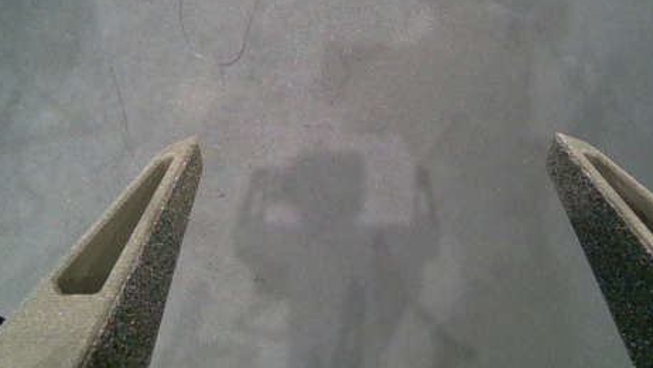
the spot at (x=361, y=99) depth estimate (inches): 11.4
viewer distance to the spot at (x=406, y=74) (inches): 11.4
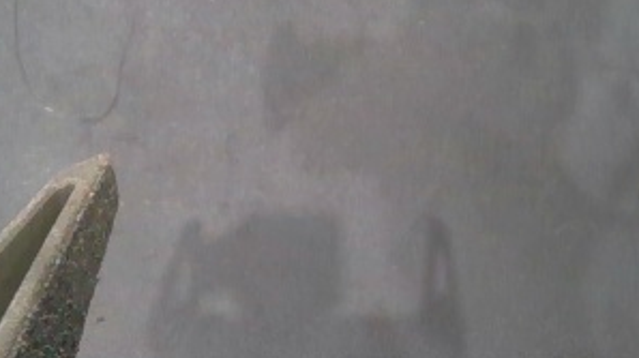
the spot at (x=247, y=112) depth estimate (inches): 11.5
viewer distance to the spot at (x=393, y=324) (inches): 11.4
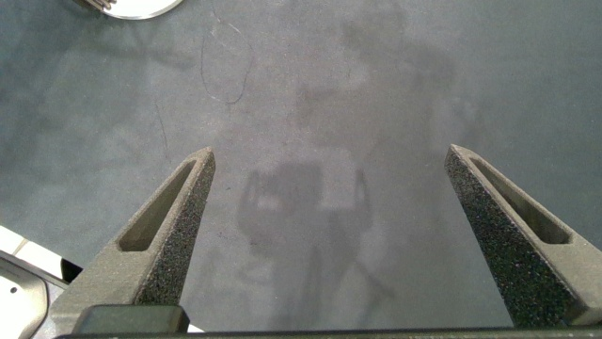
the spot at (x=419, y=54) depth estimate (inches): 11.7
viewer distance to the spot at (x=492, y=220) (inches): 3.7
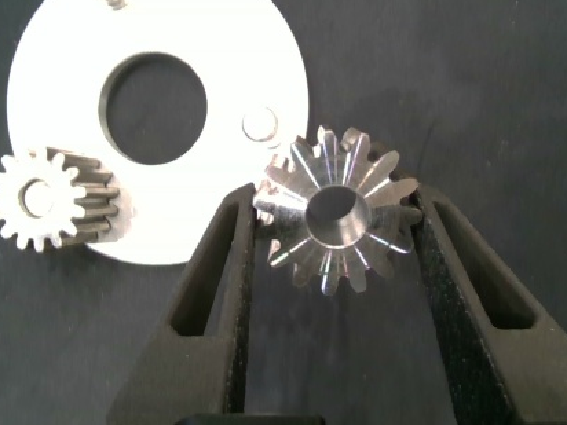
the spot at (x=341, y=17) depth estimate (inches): 7.7
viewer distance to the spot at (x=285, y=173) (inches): 4.3
